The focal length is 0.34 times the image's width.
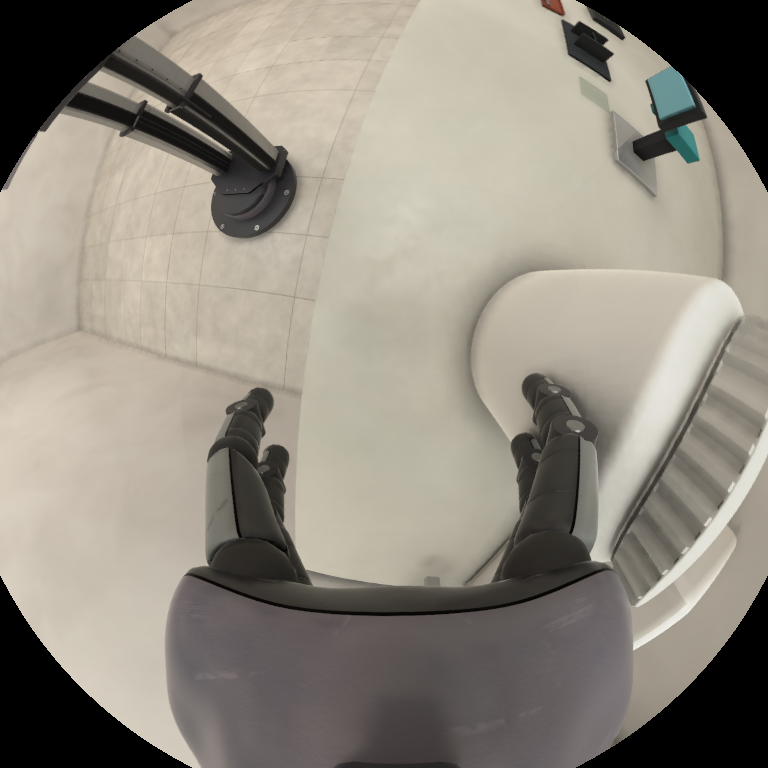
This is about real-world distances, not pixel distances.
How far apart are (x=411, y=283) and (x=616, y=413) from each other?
0.719 ft

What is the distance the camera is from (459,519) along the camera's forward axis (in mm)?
365

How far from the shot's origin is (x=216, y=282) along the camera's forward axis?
3.561 feet

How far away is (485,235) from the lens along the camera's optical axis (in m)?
0.22

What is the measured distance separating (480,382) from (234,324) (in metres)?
1.31

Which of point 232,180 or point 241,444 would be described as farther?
point 232,180

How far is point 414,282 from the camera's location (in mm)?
247

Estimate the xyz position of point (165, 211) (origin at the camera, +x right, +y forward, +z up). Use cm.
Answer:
(-132.4, 90.9, 104.5)

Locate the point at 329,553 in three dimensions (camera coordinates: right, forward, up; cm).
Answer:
(-10.5, 41.5, -32.5)

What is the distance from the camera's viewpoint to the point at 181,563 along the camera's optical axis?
35.6cm

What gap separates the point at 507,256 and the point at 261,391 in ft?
0.86

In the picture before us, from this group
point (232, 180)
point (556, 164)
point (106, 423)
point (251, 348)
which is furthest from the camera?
point (251, 348)

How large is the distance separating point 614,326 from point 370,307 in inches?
8.61

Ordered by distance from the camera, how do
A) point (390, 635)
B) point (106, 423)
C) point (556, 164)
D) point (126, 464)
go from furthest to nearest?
point (106, 423), point (126, 464), point (556, 164), point (390, 635)

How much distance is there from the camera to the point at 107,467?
450mm

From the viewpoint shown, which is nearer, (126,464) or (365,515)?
(365,515)

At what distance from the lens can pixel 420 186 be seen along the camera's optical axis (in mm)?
209

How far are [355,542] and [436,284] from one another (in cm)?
42.2

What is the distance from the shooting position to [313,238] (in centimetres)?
101.4

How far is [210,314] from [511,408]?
4.839 feet

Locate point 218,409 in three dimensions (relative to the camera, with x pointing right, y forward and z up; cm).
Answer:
(-71.6, 95.8, -11.0)

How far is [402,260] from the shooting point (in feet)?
0.79

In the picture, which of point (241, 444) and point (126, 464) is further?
point (126, 464)
